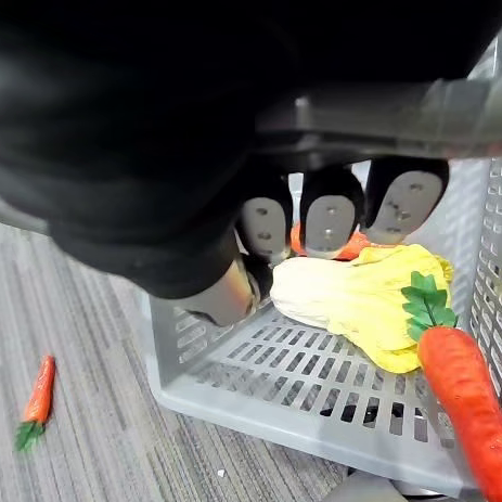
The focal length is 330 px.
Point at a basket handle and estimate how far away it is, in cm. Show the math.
Location: (446, 108)
Endpoints: (436, 81), (441, 158)
Span in the image = sqrt((441 - 436)^2 + (158 - 81)^2) = 77 px
True span: about 1.3 cm
Distance = focal length * true span / span in the image = 330 * 1.3 / 77 = 5.6 cm
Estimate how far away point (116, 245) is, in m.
0.06
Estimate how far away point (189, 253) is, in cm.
7.0
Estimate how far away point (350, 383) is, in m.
0.26
